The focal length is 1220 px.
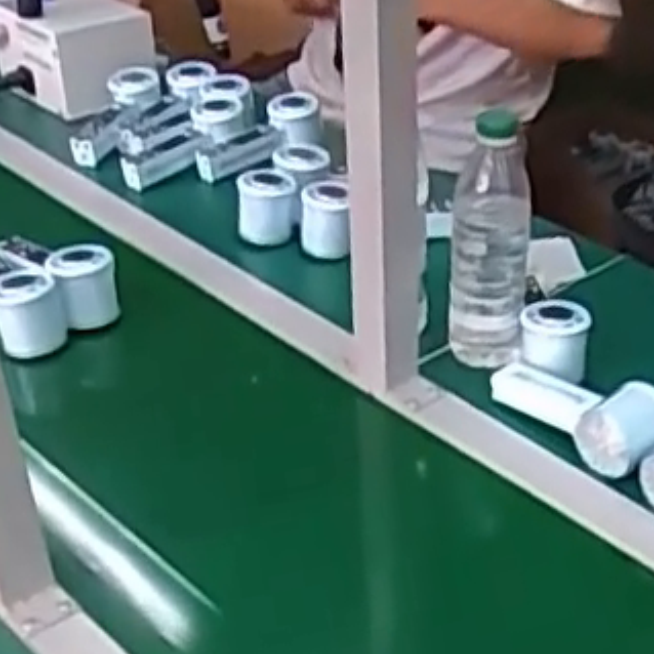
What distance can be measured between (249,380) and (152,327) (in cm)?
9.9

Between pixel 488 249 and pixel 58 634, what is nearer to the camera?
pixel 58 634

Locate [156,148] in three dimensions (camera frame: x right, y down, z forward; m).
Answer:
(-0.175, -0.186, 1.326)

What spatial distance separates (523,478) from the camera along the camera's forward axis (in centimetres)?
92.7

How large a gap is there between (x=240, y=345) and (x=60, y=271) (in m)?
0.163

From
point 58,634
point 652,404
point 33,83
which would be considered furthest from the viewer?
point 33,83

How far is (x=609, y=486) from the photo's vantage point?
0.883m

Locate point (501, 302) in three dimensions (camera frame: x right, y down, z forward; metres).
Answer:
(0.144, -0.020, 1.000)

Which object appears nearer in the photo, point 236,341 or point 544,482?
point 544,482

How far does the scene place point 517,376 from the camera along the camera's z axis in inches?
38.23

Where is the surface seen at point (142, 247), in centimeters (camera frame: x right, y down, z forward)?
(-17.8, -7.7, 123.4)

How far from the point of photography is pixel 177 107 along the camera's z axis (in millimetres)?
1416

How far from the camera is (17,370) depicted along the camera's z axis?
1070mm

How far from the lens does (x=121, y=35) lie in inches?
57.06

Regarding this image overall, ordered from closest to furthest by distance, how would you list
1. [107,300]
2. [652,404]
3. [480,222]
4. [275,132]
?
[652,404]
[480,222]
[107,300]
[275,132]

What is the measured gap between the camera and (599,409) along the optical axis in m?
0.888

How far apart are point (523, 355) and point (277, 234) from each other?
1.033 feet

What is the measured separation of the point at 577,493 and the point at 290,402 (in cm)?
28.2

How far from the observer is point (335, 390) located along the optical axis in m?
1.039

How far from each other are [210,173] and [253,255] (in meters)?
0.158

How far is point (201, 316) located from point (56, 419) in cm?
16.0

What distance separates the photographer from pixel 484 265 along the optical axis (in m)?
0.991

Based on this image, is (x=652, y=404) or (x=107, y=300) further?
(x=107, y=300)
